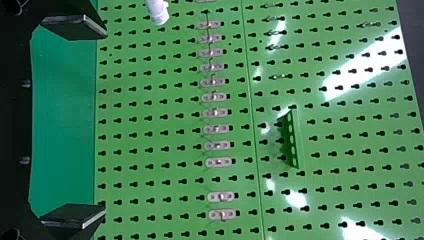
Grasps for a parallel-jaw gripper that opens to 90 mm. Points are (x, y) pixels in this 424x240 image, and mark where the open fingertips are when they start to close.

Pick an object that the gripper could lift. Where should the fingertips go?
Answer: [[280, 130], [307, 139]]

